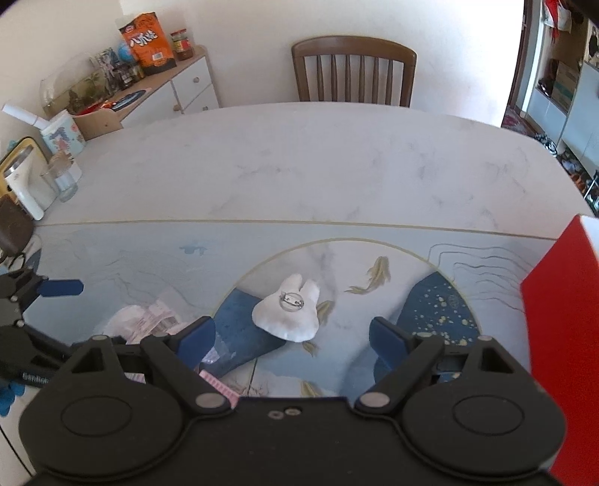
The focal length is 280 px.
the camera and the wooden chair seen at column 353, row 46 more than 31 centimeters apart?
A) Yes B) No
A
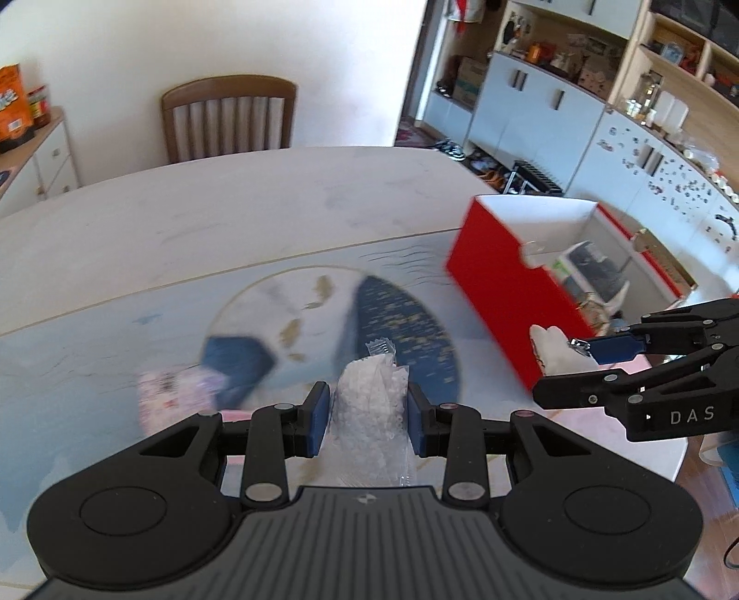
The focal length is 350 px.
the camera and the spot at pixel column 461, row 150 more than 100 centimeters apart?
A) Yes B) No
A
